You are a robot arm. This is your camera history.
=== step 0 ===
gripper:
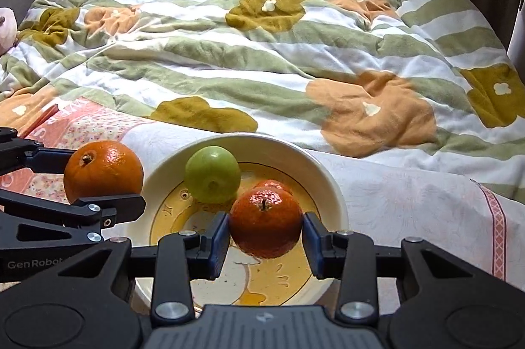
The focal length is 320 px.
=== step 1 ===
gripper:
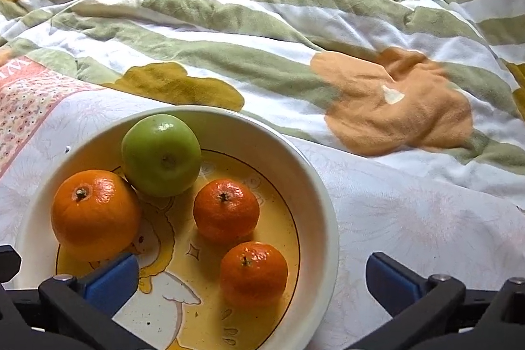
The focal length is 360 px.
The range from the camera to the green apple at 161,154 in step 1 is 21.0 centimetres.
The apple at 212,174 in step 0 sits 28.2 centimetres from the camera.
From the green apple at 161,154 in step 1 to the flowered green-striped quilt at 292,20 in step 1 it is 56.1 centimetres.
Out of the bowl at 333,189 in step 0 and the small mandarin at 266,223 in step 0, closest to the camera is the small mandarin.
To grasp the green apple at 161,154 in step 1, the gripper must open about 5.1 centimetres.
